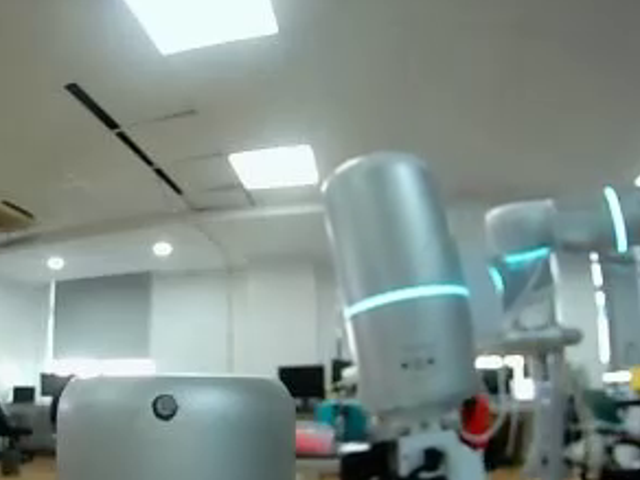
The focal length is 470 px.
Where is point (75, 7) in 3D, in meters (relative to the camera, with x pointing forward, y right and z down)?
(1.769, -1.008, -1.157)

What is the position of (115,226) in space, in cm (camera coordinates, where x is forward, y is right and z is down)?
(423.3, -196.8, -17.6)

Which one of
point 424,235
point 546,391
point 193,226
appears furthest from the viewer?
point 193,226

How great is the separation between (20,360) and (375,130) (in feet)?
16.32

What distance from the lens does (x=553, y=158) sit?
11.589 feet

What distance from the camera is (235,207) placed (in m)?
4.30

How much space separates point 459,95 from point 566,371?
170.7 centimetres

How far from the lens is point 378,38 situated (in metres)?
2.32

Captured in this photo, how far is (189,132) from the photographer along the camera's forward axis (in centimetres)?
302.7

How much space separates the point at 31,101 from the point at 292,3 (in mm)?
1597

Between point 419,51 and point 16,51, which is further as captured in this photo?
point 419,51

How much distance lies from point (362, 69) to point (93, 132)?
175.7 centimetres

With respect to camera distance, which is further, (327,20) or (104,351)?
(104,351)

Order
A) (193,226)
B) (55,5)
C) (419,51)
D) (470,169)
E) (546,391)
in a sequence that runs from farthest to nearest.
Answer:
(193,226), (470,169), (419,51), (546,391), (55,5)

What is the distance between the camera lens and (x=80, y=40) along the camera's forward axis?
1.98m

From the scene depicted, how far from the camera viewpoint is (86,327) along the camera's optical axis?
5.02 metres

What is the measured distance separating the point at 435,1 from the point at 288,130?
1.45 m

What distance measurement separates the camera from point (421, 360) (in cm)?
30.6

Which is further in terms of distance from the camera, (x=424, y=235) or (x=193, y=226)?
(x=193, y=226)

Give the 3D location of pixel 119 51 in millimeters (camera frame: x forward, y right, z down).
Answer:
(2138, -949, -1036)

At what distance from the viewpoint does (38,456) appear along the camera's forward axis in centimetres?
420.3

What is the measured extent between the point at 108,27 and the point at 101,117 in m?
0.81

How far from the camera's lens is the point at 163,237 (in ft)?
15.01
